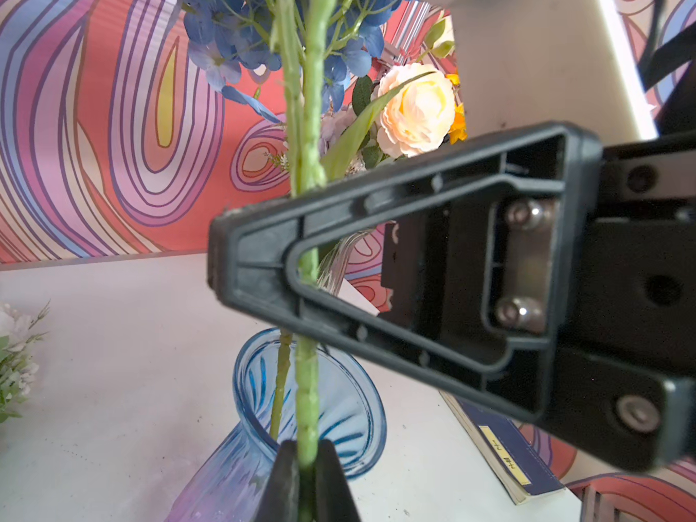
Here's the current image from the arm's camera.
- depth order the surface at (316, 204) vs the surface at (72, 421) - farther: The surface at (72, 421)
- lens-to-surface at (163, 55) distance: 463 millimeters
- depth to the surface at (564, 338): 94 millimeters
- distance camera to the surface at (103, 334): 408 millimeters
